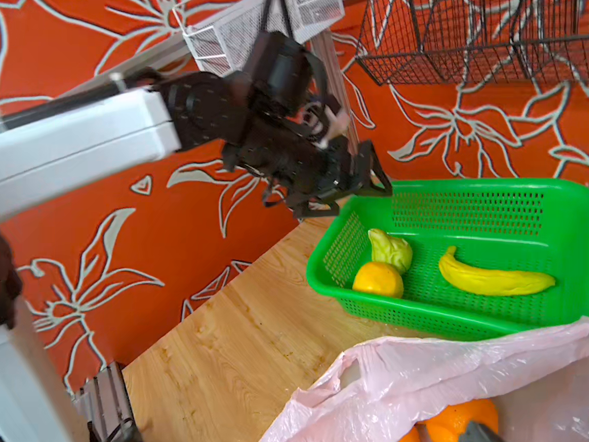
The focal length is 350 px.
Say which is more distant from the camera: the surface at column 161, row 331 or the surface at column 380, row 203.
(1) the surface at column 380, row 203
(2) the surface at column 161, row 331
(2) the surface at column 161, row 331
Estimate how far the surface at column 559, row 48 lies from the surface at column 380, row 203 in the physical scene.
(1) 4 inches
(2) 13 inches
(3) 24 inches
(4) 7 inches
(2) 13 inches
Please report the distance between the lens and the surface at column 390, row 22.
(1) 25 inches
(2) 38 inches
(1) 25 inches
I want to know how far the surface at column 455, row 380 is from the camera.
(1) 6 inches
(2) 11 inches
(2) 11 inches
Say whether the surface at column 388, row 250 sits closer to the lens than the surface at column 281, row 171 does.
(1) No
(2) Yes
(1) No
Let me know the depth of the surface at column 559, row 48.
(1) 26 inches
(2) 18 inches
(2) 18 inches
